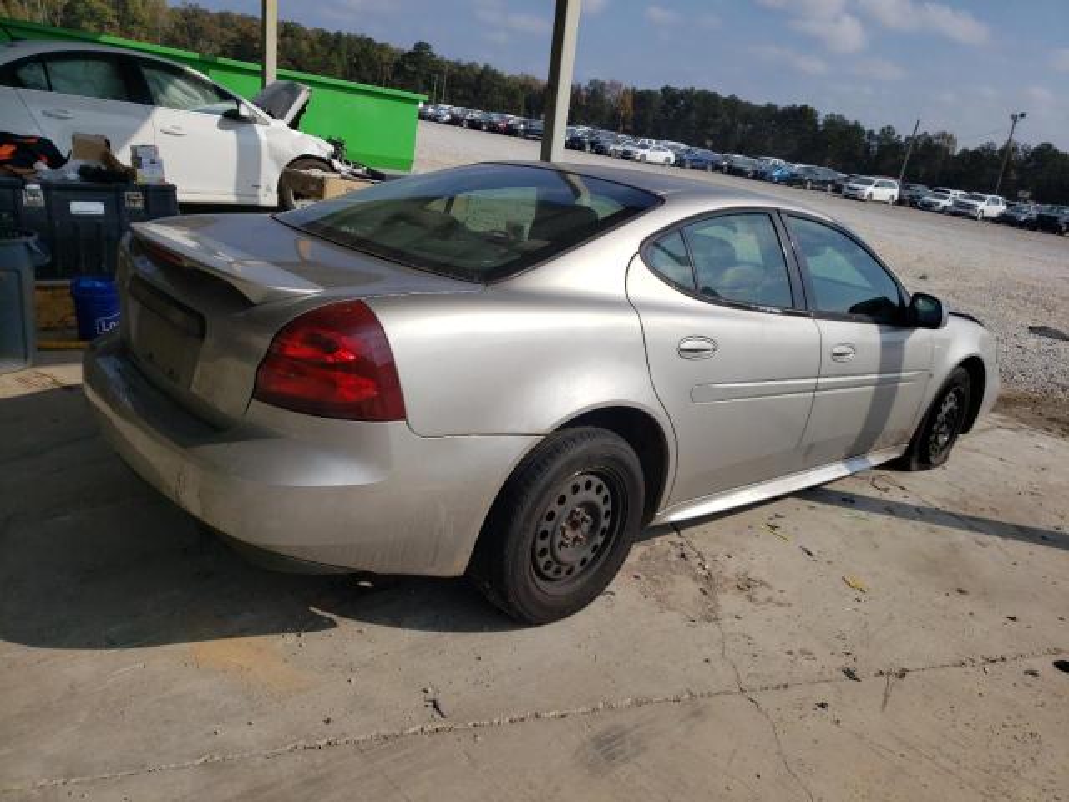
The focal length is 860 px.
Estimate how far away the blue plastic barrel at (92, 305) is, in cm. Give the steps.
Edges: (90, 276), (90, 341)
Real span ≈ 38.3 cm
Span in the image = 341 - 276 = 65 px
Distance from the camera = focal length · real span / span in the image = 860 · 38.3 / 65 = 506.7 cm
